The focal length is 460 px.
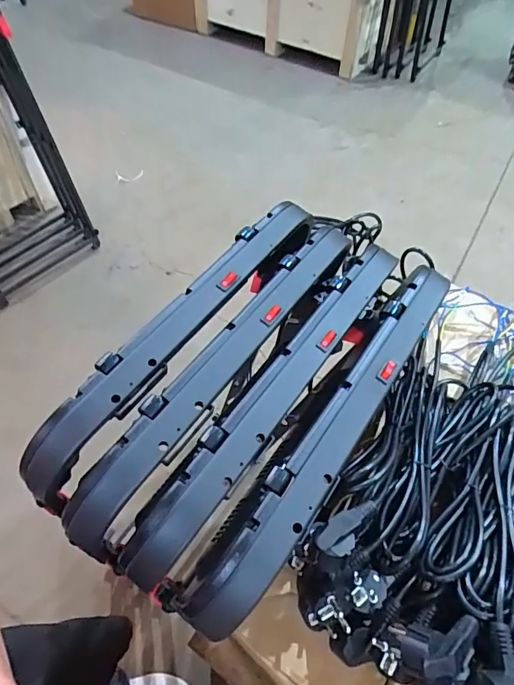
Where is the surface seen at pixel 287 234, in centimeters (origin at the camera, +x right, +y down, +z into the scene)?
(3.7, -13.5, 57.2)

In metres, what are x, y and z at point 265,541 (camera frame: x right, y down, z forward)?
(0.007, 0.164, 0.379)

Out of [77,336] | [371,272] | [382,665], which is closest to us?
[382,665]

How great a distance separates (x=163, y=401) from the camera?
17.21 inches

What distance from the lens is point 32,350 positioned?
169.9cm

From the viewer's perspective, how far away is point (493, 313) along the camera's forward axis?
64.2 centimetres

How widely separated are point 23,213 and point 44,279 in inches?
15.33

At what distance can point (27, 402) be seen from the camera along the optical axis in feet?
5.232

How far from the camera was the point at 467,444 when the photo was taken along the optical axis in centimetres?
50.1

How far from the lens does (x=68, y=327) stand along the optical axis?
1718mm

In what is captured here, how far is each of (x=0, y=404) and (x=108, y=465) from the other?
54.99 inches

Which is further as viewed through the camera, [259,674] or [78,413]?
[259,674]

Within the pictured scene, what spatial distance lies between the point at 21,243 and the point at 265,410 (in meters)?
2.053

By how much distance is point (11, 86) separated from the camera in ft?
5.779

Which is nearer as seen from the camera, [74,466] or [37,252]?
[74,466]

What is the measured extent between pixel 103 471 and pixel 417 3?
2322mm

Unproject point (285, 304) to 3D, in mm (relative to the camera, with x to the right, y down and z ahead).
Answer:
(32, -43, 518)

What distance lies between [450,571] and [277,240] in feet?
1.285

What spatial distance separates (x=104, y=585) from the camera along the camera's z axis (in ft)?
4.205

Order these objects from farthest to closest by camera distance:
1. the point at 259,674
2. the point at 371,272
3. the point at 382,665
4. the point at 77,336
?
the point at 77,336
the point at 259,674
the point at 371,272
the point at 382,665

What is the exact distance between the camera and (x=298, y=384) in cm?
45.7

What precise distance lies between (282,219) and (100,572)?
1181 millimetres

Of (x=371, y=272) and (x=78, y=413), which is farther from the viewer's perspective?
(x=371, y=272)
